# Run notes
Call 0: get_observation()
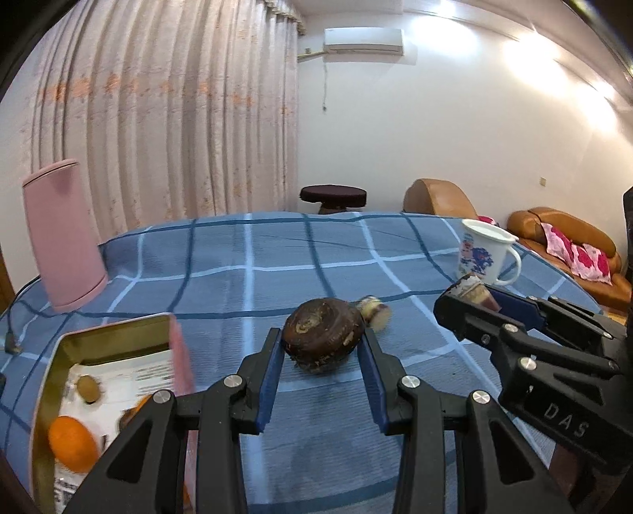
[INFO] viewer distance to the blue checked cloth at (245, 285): 318 millimetres
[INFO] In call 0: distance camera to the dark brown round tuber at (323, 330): 105 millimetres
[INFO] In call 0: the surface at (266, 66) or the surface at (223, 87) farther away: the surface at (266, 66)
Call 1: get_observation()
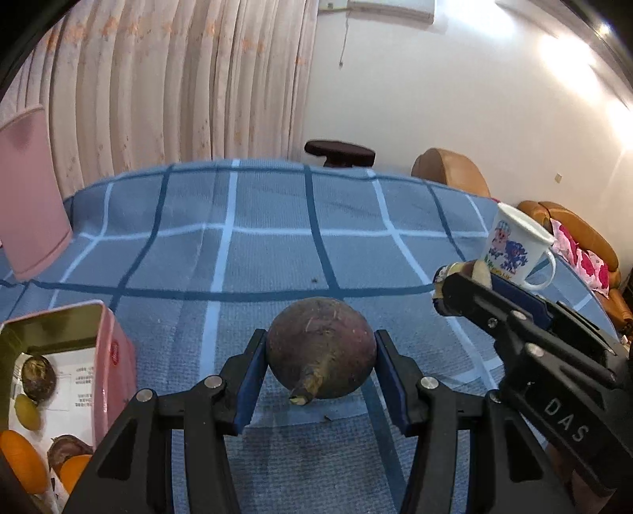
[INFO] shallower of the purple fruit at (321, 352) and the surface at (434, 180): the purple fruit at (321, 352)
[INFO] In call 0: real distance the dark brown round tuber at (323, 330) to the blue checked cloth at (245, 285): 235 millimetres
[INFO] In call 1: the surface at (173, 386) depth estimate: 124 millimetres
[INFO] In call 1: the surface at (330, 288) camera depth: 219 millimetres
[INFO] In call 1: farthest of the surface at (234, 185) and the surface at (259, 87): the surface at (259, 87)
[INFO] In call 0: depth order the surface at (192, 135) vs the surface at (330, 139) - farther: the surface at (330, 139)
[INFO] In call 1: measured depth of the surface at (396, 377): 79 millimetres
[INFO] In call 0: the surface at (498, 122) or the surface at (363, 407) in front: the surface at (363, 407)
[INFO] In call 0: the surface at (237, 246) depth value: 386 millimetres
